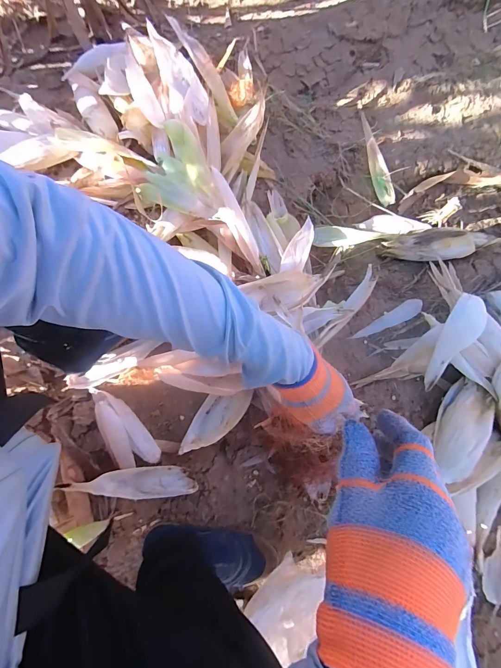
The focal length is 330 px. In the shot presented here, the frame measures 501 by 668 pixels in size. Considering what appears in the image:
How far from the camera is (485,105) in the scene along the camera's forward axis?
0.835 metres

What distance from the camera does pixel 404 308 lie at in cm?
69.8

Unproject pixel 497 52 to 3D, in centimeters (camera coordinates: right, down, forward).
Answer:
(65.2, -74.2, 86.6)

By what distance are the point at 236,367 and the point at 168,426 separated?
17.8 cm

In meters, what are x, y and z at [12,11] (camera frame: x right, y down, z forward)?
(-0.602, -0.813, 0.829)

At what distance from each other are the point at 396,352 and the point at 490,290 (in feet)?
0.831

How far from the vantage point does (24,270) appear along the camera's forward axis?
20.3cm

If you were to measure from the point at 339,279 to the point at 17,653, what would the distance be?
0.757 m

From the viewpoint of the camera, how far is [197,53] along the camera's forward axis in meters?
0.618

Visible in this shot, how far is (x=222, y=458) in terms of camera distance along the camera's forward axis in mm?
646

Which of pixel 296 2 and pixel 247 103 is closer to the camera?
pixel 247 103

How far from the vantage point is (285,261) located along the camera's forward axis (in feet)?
2.342

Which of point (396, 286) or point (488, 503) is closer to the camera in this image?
point (488, 503)

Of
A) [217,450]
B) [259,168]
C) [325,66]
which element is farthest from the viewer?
[325,66]

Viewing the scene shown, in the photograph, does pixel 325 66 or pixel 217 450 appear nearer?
pixel 217 450

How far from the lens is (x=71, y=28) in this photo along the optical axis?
0.840 meters

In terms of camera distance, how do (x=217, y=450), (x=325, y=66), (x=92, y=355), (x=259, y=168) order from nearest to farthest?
(x=92, y=355), (x=217, y=450), (x=259, y=168), (x=325, y=66)

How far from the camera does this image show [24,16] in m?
0.834

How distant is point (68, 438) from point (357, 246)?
71.3 centimetres

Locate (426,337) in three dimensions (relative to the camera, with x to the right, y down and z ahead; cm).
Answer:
(33.8, 0.7, 63.2)

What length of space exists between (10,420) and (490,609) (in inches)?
33.82

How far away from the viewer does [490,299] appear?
0.705m

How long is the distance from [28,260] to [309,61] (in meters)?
1.019
